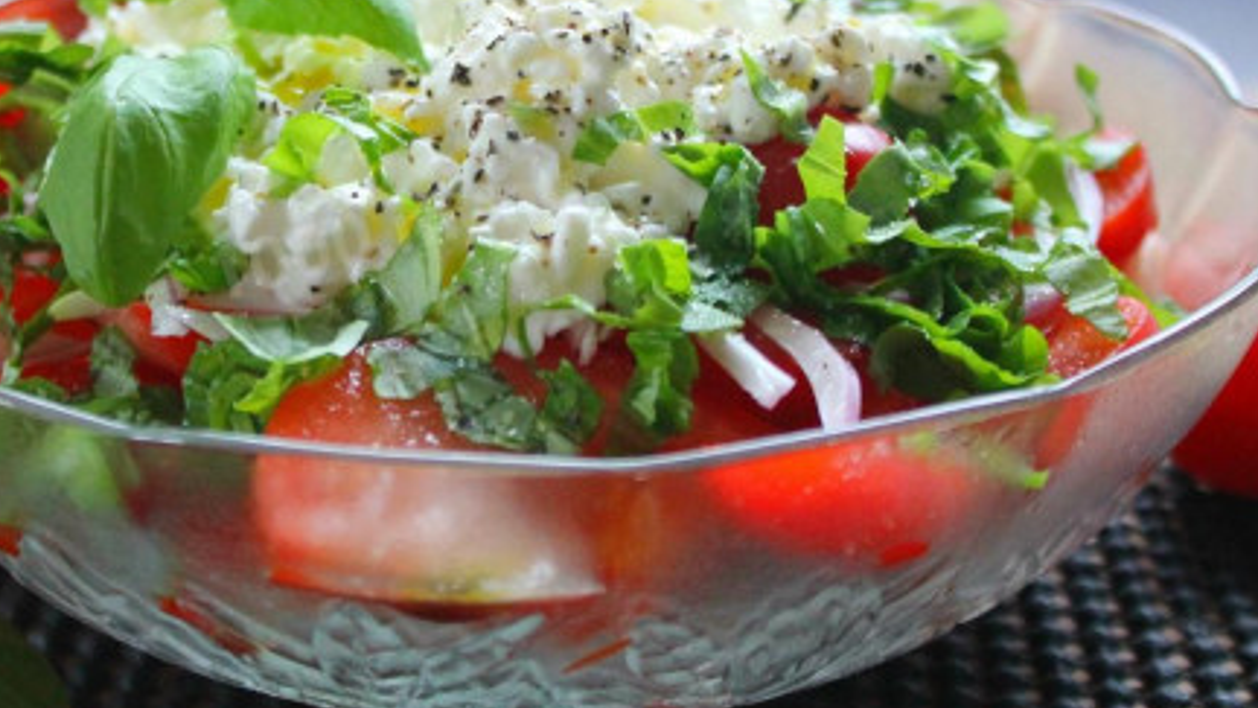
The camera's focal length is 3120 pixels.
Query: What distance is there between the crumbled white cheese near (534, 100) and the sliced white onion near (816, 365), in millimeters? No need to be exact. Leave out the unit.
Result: 56
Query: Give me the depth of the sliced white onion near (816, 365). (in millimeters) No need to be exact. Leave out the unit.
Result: 426
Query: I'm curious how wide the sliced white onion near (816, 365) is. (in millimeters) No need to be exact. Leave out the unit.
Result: 6
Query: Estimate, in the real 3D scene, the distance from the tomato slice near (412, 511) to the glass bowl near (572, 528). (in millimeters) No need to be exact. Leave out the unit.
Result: 21
